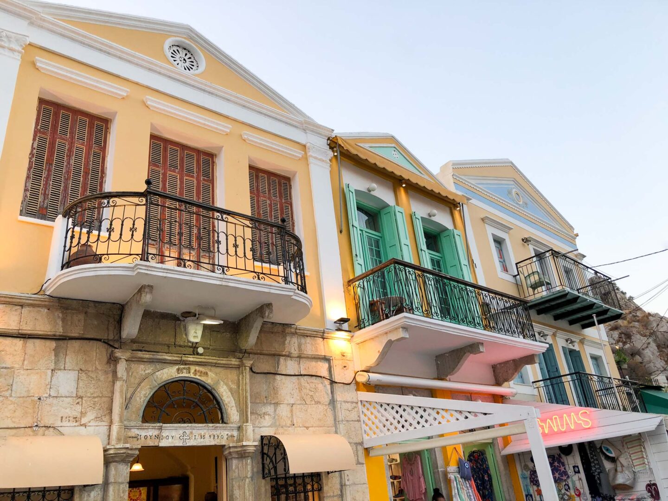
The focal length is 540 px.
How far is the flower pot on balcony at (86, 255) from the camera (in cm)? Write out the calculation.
Edges: (68, 262), (100, 257)
Physical size: about 38.0 cm
Size in pixels = sqrt((100 - 68)^2 + (262 - 257)^2) = 32 px
Distance = focal length * physical size / size in pixels = 540 * 38.0 / 32 = 641.2 cm
